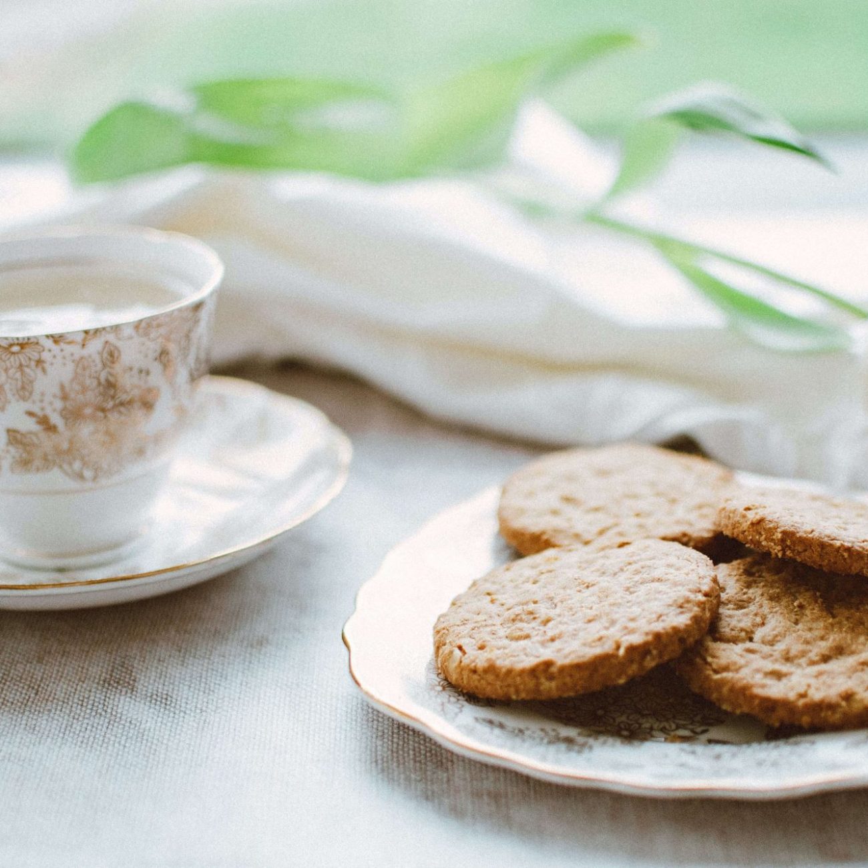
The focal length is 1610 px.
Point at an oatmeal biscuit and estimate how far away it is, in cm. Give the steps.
Location: (575, 621)
Opposite edges: (434, 654), (715, 584)
Size in pixels = √((715 - 434)² + (654 - 584)²) = 290 px
True size ≈ 6.9 cm
Distance from the camera = focal length · true size / size in pixels = 1610 · 6.9 / 290 = 38.3 cm
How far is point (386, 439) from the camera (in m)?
0.536
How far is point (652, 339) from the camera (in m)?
0.523
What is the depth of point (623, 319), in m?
0.524
